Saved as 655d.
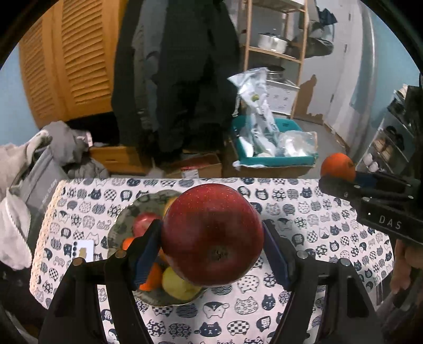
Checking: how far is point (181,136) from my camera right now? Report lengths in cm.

Approximately 59.0 cm.

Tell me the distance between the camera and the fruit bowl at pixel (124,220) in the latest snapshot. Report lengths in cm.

I'd estimate 34.6 cm.

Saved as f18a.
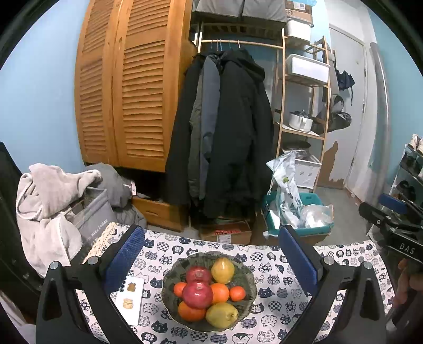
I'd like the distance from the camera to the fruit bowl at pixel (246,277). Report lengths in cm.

38.1 cm or so.

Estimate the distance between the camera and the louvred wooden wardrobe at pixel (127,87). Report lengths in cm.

I'd estimate 64.2 cm.

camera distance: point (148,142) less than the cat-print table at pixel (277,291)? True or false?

false

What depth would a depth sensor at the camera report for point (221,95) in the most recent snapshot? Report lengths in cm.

That's 57.9 cm.

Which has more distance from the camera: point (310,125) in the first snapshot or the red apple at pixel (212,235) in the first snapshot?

The more distant is point (310,125) in the first snapshot.

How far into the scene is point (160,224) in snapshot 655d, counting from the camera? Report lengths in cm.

Close to 10.1 cm.

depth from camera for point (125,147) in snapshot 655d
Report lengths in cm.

I'd estimate 73.8 cm.

